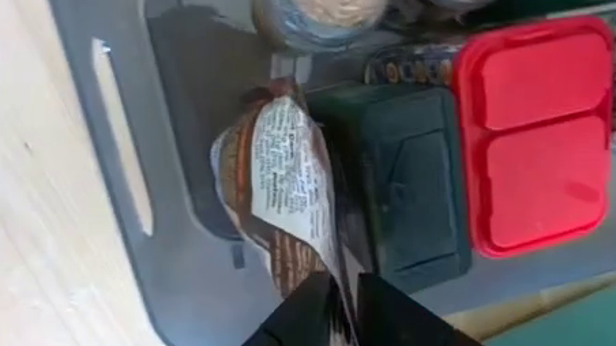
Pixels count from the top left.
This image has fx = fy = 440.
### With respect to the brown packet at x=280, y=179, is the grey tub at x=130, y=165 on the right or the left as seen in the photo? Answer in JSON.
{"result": "left"}

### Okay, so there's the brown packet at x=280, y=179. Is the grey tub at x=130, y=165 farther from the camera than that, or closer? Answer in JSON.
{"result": "farther"}

